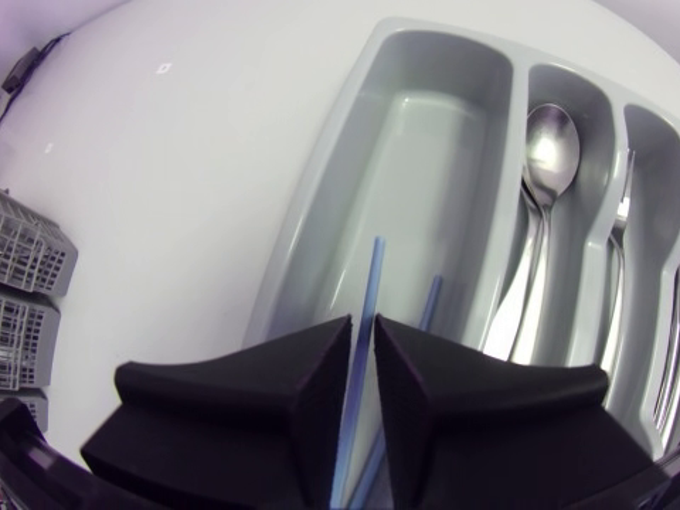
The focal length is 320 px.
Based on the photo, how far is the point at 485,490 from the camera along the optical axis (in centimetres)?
2.7

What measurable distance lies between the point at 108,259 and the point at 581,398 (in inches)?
13.05

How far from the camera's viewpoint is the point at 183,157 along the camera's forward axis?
0.253 meters

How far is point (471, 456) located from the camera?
0.033 meters

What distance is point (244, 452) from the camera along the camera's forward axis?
3.5cm

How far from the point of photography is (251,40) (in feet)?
0.913

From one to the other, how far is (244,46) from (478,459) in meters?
0.367

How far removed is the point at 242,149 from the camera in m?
0.242

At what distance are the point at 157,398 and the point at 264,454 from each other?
0.018 m

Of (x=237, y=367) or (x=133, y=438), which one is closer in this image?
(x=133, y=438)

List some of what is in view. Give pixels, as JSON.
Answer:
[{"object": "spoon", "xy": [550, 142]}]

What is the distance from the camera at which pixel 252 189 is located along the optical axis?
0.763ft

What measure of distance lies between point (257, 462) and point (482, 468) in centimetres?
2.8

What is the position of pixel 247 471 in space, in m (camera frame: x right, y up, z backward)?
(-0.012, -0.027, -0.032)

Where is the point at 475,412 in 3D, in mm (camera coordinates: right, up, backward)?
(17, -21, -36)

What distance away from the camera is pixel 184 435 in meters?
0.037
